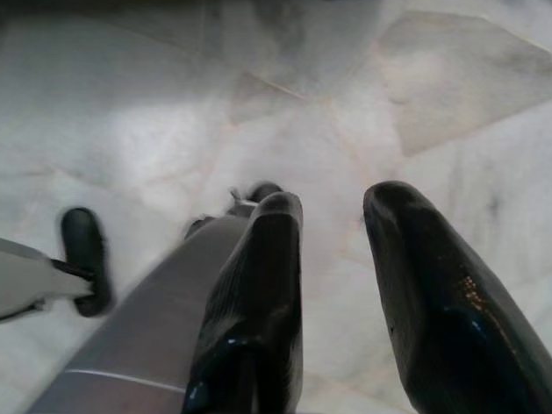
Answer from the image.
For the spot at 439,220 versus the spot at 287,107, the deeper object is the spot at 287,107.
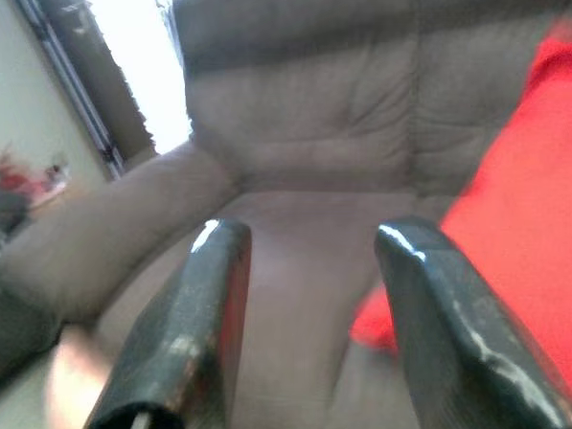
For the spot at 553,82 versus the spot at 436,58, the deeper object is the spot at 436,58.
